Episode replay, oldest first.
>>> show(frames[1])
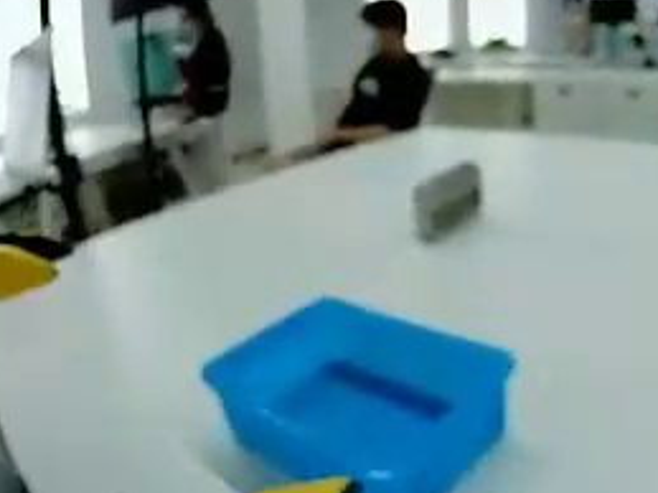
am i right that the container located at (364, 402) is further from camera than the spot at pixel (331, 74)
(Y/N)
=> N.
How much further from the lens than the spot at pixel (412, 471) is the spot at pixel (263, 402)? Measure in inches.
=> 5.6 inches.
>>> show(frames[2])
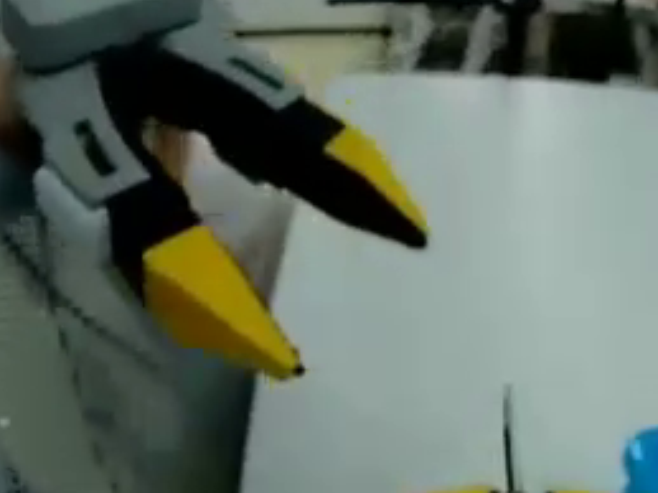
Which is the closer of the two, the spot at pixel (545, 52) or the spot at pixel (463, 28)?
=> The spot at pixel (463, 28).
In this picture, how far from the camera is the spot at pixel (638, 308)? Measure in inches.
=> 11.1 inches.
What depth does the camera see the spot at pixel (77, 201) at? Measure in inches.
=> 5.0 inches.
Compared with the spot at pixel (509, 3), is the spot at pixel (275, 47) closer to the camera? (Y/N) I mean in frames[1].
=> Y.
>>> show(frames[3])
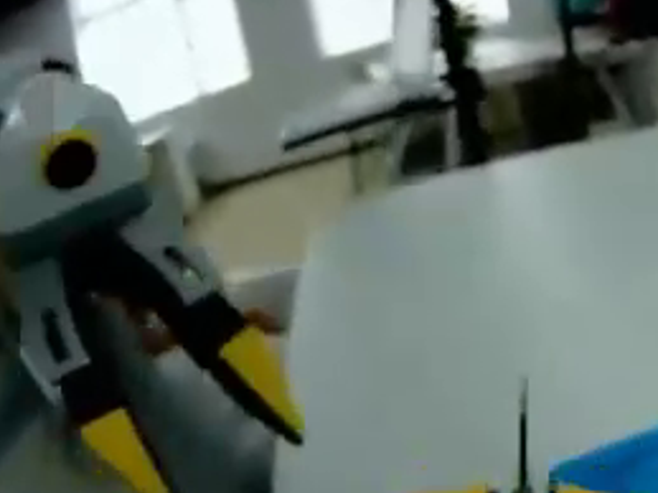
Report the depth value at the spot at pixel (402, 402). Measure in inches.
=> 13.3 inches.
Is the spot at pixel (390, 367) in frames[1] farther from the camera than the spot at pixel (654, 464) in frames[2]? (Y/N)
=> Y.
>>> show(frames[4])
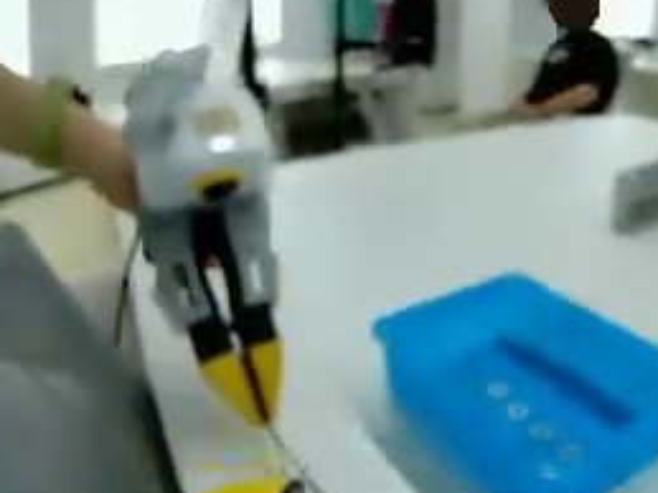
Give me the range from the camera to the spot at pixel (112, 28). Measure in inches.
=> 151.2 inches.
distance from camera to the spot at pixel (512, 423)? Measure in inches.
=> 11.8 inches.
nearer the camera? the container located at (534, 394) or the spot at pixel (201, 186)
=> The spot at pixel (201, 186).
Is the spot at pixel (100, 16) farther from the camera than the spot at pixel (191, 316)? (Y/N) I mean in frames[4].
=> Y.
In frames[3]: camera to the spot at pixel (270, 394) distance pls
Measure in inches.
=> 8.1 inches.
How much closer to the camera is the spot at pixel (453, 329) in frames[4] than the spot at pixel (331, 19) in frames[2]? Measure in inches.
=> 147.4 inches.
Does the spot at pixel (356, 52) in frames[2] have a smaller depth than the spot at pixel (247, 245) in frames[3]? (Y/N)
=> N.
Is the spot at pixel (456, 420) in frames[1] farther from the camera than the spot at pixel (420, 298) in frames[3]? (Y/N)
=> N.
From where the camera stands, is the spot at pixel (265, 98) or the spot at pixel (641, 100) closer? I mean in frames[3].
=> The spot at pixel (641, 100).
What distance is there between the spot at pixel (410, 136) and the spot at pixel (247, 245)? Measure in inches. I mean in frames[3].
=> 52.4 inches.
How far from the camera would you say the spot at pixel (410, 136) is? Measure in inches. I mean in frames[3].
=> 90.3 inches.
